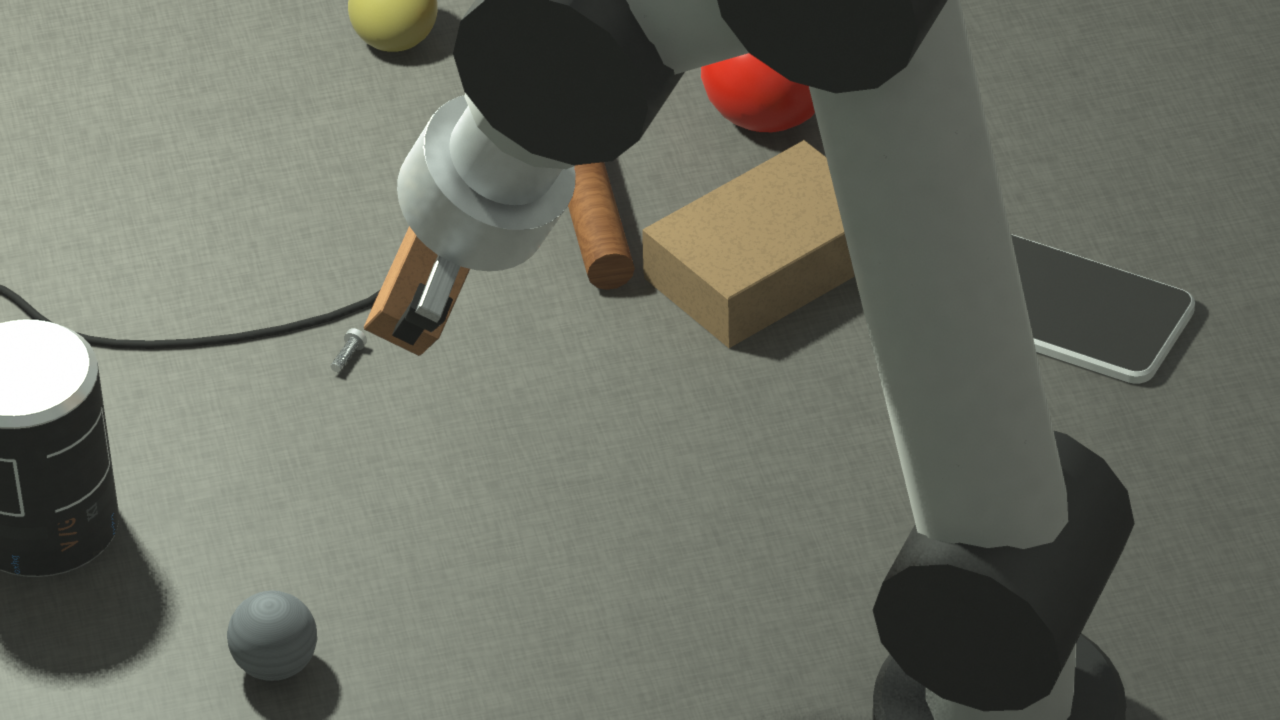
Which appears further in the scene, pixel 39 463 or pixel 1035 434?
pixel 39 463

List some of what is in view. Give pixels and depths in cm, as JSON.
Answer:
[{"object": "ball", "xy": [272, 635], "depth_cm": 226.6}]

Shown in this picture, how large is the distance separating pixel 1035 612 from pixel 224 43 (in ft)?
2.380

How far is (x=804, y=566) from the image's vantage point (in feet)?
7.683

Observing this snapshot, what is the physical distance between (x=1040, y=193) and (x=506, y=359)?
30.4 centimetres

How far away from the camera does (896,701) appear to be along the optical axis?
222.9cm

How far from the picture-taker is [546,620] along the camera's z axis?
91.34 inches

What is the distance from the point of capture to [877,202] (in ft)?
6.581

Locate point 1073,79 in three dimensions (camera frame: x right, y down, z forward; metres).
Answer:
(0.234, -0.152, 2.602)

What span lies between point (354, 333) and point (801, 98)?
27.6cm

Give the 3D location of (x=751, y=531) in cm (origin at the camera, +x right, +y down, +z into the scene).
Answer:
(5.5, 8.4, 236.0)

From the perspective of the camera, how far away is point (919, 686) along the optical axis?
2235 mm

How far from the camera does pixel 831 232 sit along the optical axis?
2.465 meters

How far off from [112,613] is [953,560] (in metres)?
0.450

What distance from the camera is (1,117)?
2.602 m

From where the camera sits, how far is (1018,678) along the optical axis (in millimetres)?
2142

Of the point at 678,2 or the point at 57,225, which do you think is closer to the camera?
the point at 678,2
